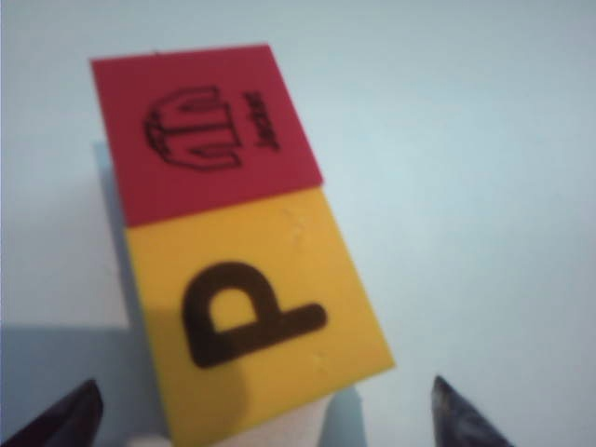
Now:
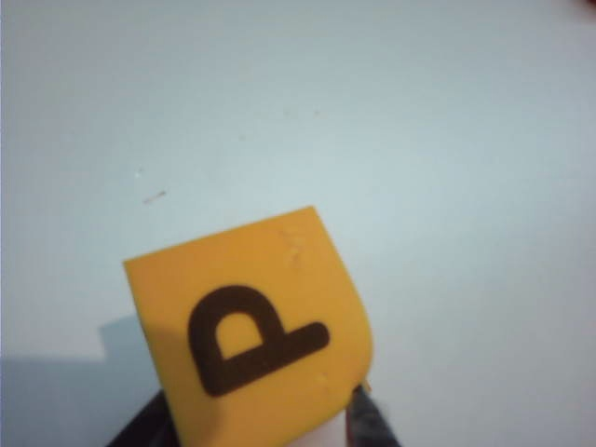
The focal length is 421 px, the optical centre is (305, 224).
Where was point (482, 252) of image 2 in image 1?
[506, 105]
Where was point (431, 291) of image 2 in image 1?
[435, 137]
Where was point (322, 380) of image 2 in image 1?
moved
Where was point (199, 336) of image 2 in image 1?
on the gripper
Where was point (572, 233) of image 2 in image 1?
out of view
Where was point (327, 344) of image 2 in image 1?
moved
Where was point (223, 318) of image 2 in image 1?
moved
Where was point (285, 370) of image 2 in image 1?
moved
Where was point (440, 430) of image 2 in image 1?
[432, 291]
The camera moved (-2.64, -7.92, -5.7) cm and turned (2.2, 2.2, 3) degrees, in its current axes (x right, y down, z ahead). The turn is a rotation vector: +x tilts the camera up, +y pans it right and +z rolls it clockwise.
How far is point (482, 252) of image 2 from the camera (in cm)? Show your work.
In image 1: (506, 105)
Lens distortion: small
Corrected for the turn = (506, 105) rotated by (-2.2, -2.2, -3) degrees = (479, 115)
Parallax in y = 115 − 252 = -137 px
Pixels from centre = 115 − 224 = -109 px
Depth = (focal length × move down − pixels from centre × move ahead) ÷ parallax = (421 × (-7.92) − (-109) × (-5.7)) ÷ (-137) = (-3334.32 − 621.3) ÷ (-137) = -3955.62 ÷ (-137) = 28.9 cm
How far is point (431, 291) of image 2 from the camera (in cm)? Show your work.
In image 1: (435, 137)
Lens distortion: small
Corrected for the turn = (435, 137) rotated by (-2.2, -2.2, -3) degrees = (412, 148)
Parallax in y = 148 − 291 = -143 px
Pixels from centre = 148 − 224 = -76 px
Depth = (focal length × move down − pixels from centre × move ahead) ÷ parallax = (421 × (-7.92) − (-76) × (-5.7)) ÷ (-143) = (-3334.32 − 433.2) ÷ (-143) = -3767.52 ÷ (-143) = 26.3 cm
